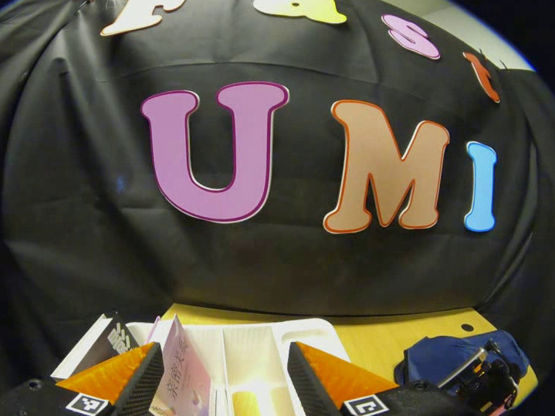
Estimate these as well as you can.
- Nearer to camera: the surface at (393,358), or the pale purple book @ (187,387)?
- Closer: the pale purple book @ (187,387)
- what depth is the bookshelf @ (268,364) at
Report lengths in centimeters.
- Close to 34.7 centimeters.
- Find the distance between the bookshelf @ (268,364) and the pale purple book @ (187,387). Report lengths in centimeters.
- 15.8 centimeters
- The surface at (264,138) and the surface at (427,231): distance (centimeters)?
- About 46.1 centimeters apart.
